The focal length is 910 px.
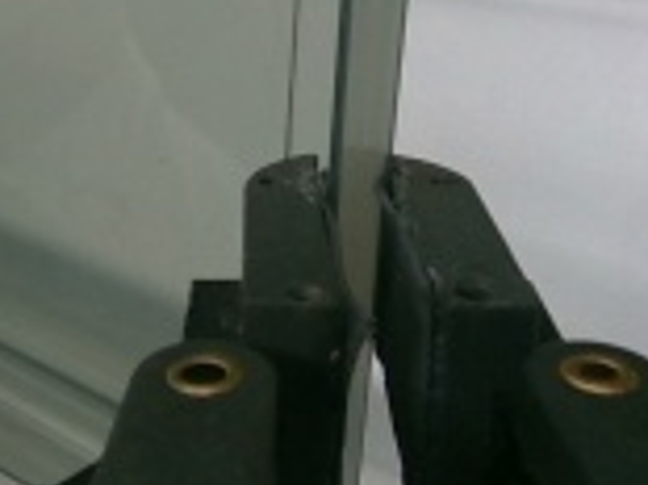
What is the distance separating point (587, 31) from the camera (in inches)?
7.95

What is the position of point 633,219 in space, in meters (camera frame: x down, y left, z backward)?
(-0.005, -0.058, -0.175)

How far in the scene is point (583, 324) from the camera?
0.167 m

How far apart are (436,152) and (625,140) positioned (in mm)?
38

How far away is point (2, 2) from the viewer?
0.458 feet

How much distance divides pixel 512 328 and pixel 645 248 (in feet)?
0.340

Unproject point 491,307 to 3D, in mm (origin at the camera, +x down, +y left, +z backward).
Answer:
(5, -14, -77)

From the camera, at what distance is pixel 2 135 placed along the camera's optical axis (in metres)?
0.152

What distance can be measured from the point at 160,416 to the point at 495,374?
0.094 feet

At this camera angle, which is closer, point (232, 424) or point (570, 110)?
point (232, 424)

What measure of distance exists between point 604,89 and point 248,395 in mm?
146

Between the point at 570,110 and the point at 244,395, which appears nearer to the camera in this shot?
the point at 244,395

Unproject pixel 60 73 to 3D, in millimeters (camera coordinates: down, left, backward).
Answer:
(-26, 41, -138)

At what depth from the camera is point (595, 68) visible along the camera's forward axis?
7.70 inches

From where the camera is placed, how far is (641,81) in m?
0.190

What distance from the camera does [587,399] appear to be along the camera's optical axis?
7.0 centimetres

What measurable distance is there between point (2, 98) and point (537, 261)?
102 millimetres

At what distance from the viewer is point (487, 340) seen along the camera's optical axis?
0.077 meters

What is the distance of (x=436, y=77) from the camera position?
8.19 inches

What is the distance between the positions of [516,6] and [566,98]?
0.031 meters
